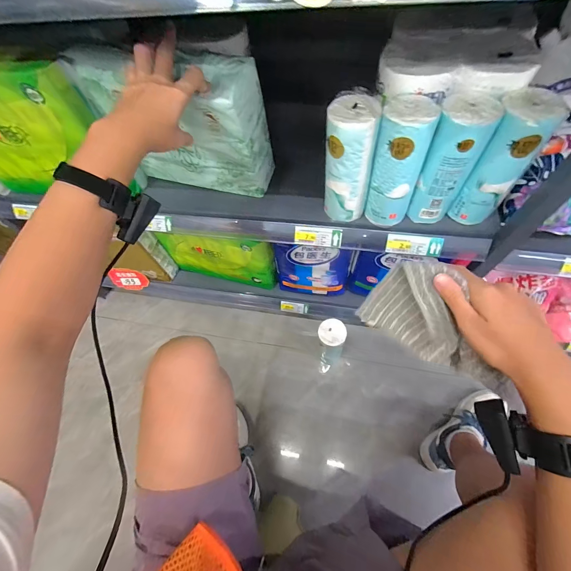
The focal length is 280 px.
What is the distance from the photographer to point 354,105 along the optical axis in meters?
0.408

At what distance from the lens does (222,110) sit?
42.0cm

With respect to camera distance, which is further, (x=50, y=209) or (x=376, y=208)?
(x=376, y=208)

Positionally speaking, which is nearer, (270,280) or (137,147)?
(137,147)

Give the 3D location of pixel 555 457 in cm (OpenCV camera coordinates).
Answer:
(25.3, 16.1, 26.1)

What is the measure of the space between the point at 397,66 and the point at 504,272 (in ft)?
1.809

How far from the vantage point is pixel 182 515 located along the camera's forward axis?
0.393 meters

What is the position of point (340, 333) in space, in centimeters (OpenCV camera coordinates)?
(14.8, 12.9, 74.7)

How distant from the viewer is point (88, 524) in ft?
2.312

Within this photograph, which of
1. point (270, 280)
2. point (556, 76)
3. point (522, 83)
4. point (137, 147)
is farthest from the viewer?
point (270, 280)

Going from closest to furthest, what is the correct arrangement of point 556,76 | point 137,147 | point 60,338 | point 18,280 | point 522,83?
point 18,280 < point 60,338 < point 137,147 < point 522,83 < point 556,76

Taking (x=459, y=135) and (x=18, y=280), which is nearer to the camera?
(x=18, y=280)

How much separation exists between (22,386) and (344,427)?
77.7 centimetres

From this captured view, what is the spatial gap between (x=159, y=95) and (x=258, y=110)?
0.191m

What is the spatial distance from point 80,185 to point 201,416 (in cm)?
35.8

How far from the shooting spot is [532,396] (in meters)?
0.273

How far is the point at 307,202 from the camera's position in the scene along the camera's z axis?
627 millimetres

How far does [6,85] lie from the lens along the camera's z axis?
454 millimetres

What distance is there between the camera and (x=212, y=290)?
98.7 centimetres

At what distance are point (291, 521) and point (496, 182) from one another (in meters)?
0.844

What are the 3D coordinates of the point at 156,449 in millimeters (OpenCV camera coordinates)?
(-193, 246, 419)

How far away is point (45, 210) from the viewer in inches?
10.90

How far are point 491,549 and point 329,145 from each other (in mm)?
546
